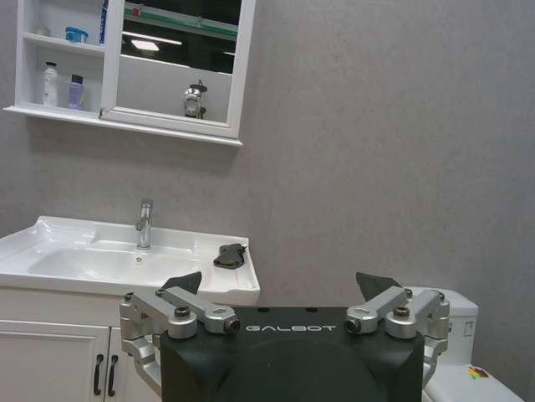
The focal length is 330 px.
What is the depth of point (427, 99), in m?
1.24
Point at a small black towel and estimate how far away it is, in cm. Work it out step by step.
Pixel: (230, 255)
Endpoints: (218, 254), (243, 257)
Size in pixels = sqrt((243 - 218)^2 + (257 - 254)^2) = 25 px
Actual size ≈ 8.5 cm
Depth = focal length * actual size / size in pixels = 330 * 8.5 / 25 = 112.2 cm
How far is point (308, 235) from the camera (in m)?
1.28
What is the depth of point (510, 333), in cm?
146.3
